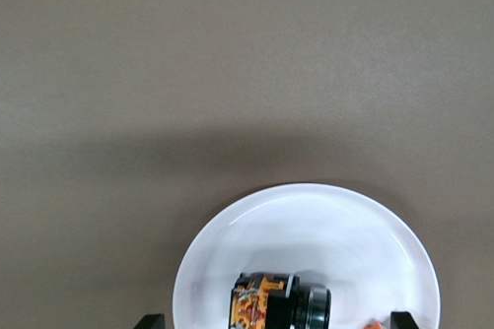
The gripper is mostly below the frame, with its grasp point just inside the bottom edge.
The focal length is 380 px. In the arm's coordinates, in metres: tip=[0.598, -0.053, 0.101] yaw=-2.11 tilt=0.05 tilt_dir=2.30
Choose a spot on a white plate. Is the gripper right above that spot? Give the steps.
White plate: pixel (325, 233)
Spot straight below the gripper: (288, 240)
Error right in the picture ~ 0.027 m
Error up in the picture ~ 0.004 m
Picture right, in the arm's axes = (cos(yaw), sin(yaw)) = (cos(-2.11), sin(-2.11)) = (-0.513, -0.858)
Picture up, in the arm's axes = (-sin(yaw), cos(yaw)) = (0.858, -0.513)
Move = error right * picture right + error up * picture up = 0.027 * (-0.513, -0.858) + 0.004 * (0.858, -0.513) = (-0.010, -0.025) m
New position = tip + move = (0.598, -0.053) + (-0.010, -0.025) = (0.588, -0.078) m
Length of the move = sqrt((-0.010)**2 + (-0.025)**2) = 0.027 m
Lined up (within 0.02 m)? 0.027 >= 0.02, so no
